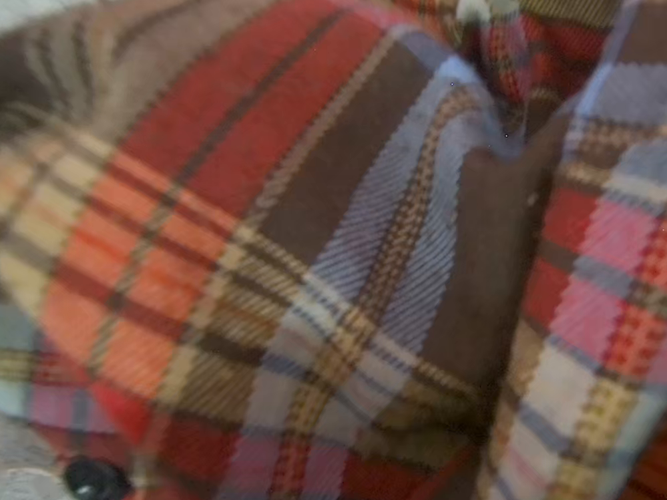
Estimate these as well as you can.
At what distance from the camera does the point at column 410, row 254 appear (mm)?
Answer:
About 65 millimeters.
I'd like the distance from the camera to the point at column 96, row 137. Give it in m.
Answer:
About 0.065 meters.
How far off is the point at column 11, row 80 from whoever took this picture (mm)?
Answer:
About 71 millimeters.
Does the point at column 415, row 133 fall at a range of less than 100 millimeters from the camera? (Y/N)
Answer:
Y.
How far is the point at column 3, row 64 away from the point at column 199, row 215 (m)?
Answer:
About 0.032 meters.
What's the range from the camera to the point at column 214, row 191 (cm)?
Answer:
About 6.2 centimeters.
